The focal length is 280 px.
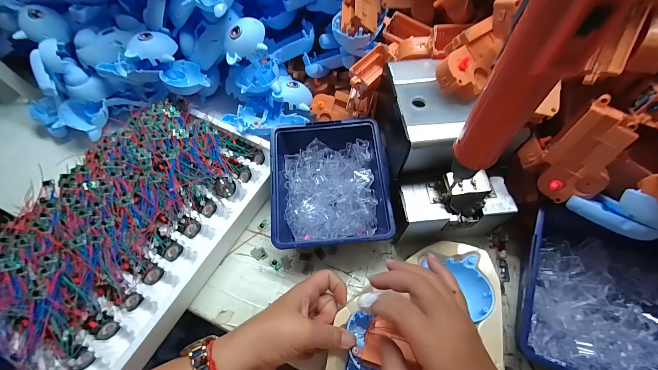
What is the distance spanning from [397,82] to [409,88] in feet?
0.052

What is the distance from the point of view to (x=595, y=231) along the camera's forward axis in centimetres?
30.8

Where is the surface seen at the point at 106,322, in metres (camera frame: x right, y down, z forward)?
(-0.247, 0.153, 0.314)

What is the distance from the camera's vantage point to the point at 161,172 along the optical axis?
1.250ft

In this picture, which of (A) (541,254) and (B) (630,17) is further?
(A) (541,254)

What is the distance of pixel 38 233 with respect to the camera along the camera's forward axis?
33.0cm

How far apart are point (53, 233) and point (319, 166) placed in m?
0.328

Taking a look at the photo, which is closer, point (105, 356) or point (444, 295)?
point (444, 295)

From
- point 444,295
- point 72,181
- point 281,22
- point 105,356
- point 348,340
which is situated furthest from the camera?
point 281,22

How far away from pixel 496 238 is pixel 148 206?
454mm

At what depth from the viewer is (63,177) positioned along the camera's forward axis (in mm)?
368

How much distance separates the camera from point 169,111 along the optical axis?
0.425 m

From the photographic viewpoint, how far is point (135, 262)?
0.335 meters

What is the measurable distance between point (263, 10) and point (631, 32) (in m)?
0.503

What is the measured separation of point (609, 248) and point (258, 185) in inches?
16.16

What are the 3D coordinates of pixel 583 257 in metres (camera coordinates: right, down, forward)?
(0.281, 0.080, 0.313)

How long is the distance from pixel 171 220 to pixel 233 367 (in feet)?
0.685

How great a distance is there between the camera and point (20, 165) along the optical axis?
1.651 ft

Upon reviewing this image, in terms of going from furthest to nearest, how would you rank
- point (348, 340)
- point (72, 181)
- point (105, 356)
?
point (72, 181) > point (105, 356) > point (348, 340)

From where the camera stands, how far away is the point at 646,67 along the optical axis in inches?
9.39

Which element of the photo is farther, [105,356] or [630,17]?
[105,356]

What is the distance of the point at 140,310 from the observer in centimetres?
34.0

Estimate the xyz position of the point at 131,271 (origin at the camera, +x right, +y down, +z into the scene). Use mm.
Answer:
(-232, 101, 332)
